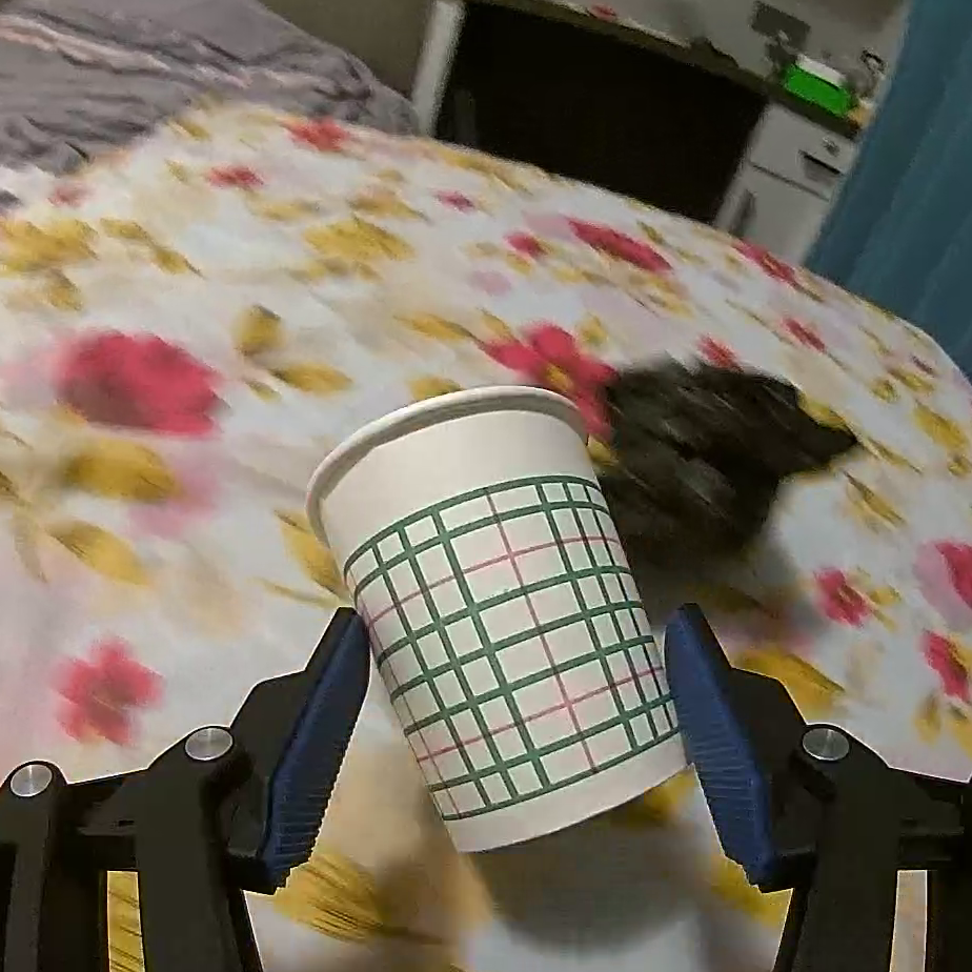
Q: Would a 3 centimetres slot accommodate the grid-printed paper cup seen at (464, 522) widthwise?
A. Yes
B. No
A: B
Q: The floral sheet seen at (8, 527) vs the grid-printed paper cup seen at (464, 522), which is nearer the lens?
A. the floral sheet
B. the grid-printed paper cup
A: B
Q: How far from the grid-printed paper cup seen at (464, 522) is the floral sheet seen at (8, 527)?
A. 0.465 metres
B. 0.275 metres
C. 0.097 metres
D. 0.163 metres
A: D
